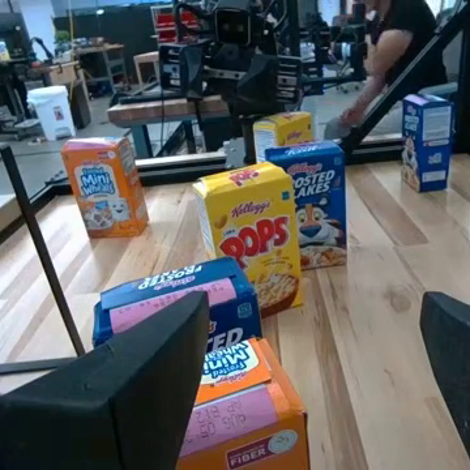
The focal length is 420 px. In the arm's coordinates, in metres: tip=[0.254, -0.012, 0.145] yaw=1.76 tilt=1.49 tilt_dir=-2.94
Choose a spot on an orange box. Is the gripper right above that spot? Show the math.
Orange box: at (234, 405)
Spot straight below the gripper: below the image
Offset right in the image: about -0.035 m
Offset up in the image: about 0.026 m
Image right, in the arm's axes = (cos(yaw), sin(yaw)) = (cos(1.76), sin(1.76)) = (-0.188, 0.982)
Image up, in the arm's axes = (-sin(yaw), cos(yaw)) = (-0.982, -0.188)
Move = offset right * image right + offset up * image up = -0.035 * (-0.188, 0.982) + 0.026 * (-0.982, -0.188) = (-0.019, -0.039) m
New position = tip + move = (0.254, -0.012) + (-0.019, -0.039) = (0.235, -0.051) m
Distance to move = sqrt((-0.019)^2 + (-0.039)^2) = 0.043 m
Lined up (within 0.02 m)? 0.043 >= 0.02, so no
